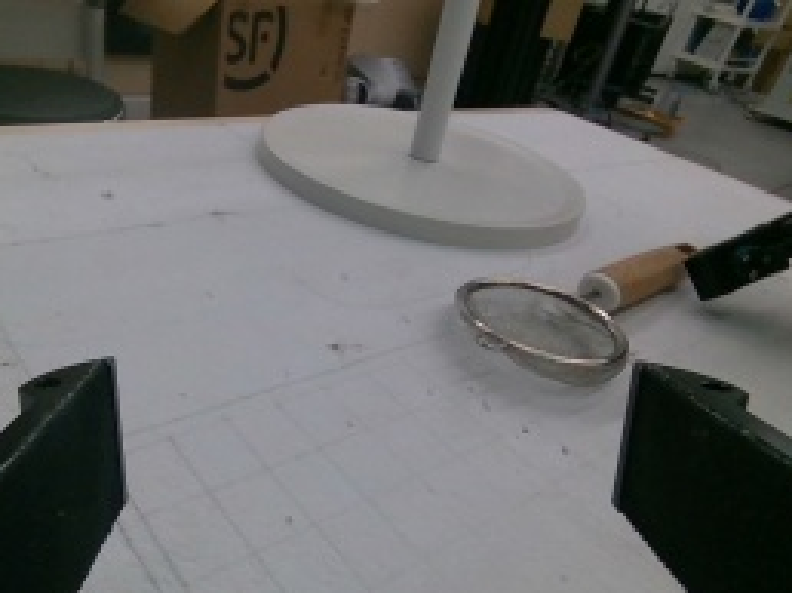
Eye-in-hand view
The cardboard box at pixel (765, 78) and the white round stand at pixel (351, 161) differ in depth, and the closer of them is the white round stand.
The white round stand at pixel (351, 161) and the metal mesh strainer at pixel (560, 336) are 6.9 inches apart.
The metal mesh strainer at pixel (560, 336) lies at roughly 11.9 inches from the camera.
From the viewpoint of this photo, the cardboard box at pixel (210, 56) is 64.2 inches away.
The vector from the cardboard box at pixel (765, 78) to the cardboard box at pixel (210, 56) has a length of 148.2 inches.
